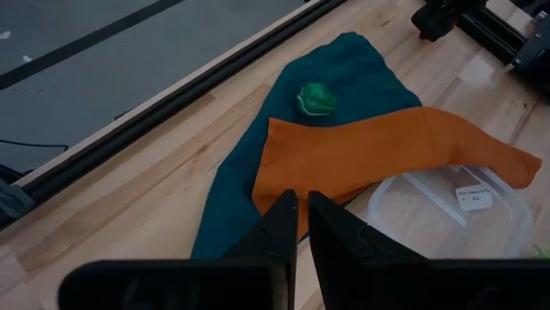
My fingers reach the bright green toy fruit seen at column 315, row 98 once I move 43 mm to the right, 0 mm up and 298 mm forward.
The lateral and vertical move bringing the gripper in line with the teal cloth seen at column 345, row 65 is 103 mm to the right and 41 mm up.
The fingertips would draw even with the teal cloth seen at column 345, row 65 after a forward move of 395 mm.
